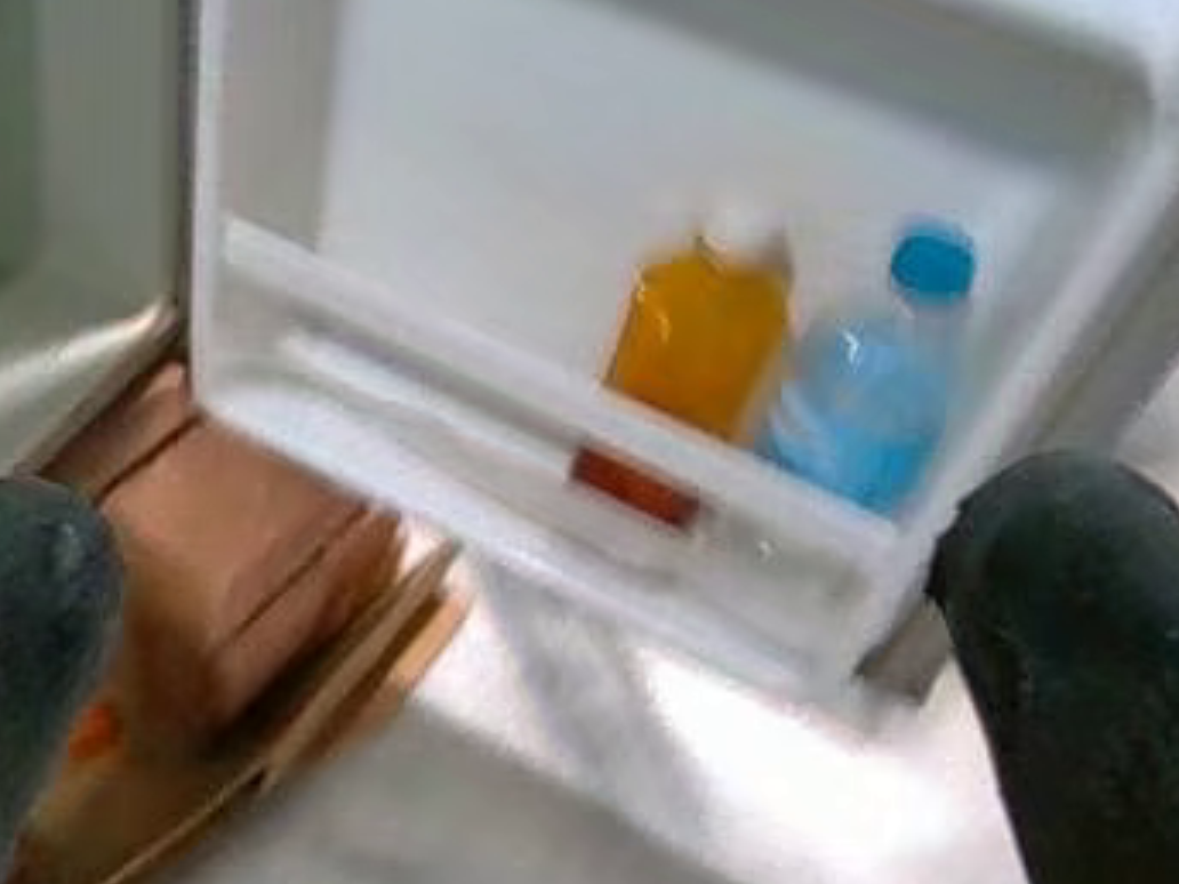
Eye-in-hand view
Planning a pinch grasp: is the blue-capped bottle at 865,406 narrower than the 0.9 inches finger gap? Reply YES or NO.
NO
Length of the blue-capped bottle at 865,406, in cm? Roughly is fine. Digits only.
10
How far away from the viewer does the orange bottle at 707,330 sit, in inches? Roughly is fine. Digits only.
19
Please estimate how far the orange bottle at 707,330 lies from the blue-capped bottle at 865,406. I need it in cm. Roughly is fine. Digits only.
6
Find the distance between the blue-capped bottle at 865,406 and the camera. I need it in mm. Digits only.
469
